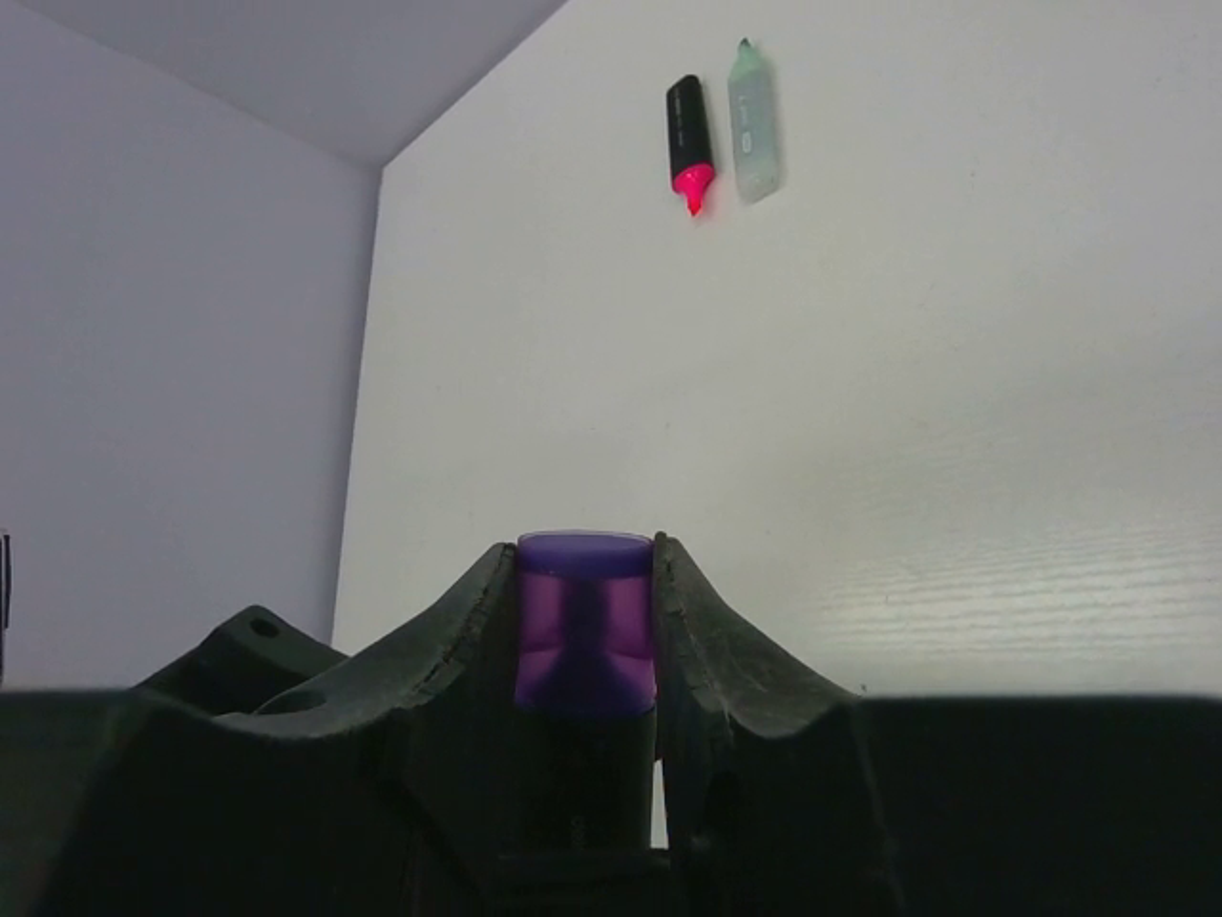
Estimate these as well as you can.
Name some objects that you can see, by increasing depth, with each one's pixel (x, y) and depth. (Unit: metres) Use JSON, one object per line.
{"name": "translucent green tube", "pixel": [751, 79], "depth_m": 0.408}
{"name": "black and pink highlighter", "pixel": [692, 167], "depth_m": 0.423}

